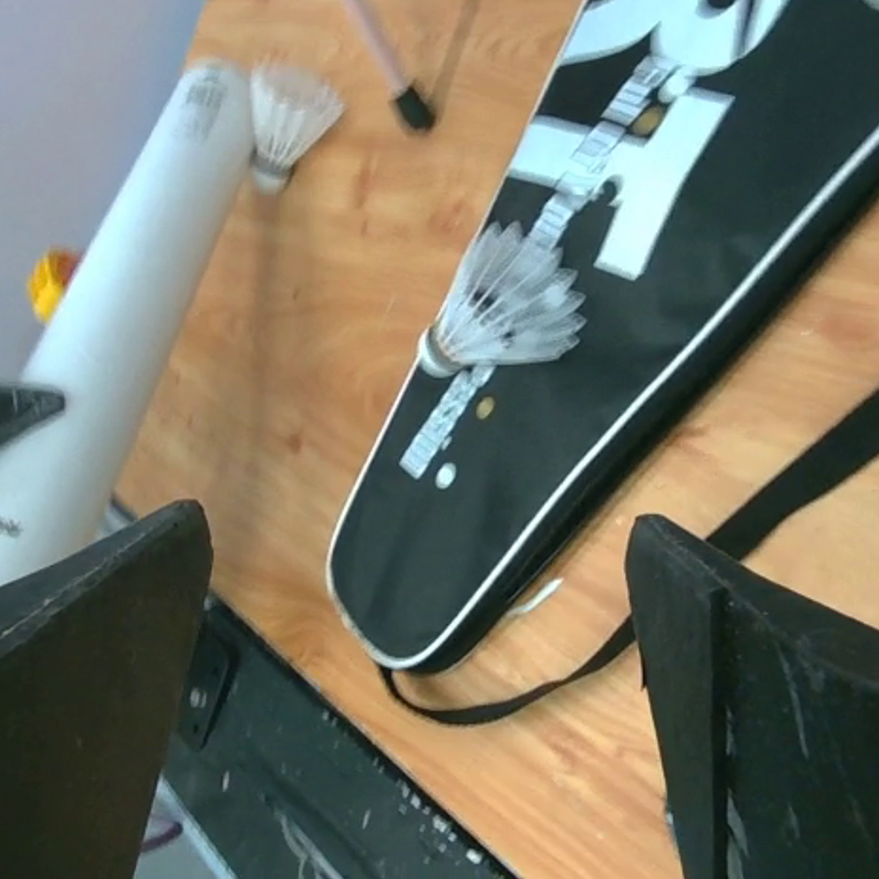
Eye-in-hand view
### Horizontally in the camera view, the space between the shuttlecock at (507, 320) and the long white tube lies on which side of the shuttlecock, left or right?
left

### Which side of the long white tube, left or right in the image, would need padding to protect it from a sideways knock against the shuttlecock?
right

